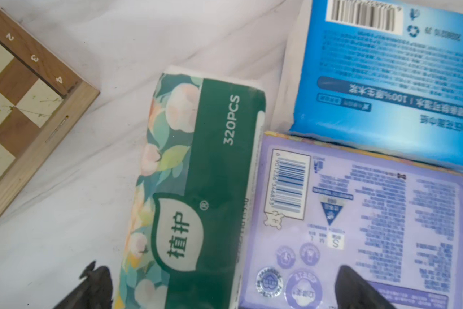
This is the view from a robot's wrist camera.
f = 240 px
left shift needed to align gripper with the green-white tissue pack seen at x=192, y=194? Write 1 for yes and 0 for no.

1

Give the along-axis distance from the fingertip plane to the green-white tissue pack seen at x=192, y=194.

3 centimetres.

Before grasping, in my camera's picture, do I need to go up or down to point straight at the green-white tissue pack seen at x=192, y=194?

Up.

